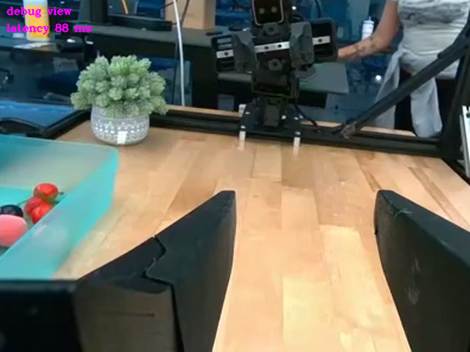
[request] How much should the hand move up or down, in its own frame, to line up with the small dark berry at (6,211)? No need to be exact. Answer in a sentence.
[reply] From the hand camera's perspective, the small dark berry at (6,211) is offset from the gripper centerline by 6 in down.
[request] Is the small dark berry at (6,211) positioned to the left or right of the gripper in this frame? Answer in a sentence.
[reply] To grasp the small dark berry at (6,211), the jaws have to slide left.
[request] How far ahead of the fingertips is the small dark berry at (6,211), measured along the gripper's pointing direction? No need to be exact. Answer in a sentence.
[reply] Only counting the approach direction, the small dark berry at (6,211) is forward of the fingertip plane by 10 in.
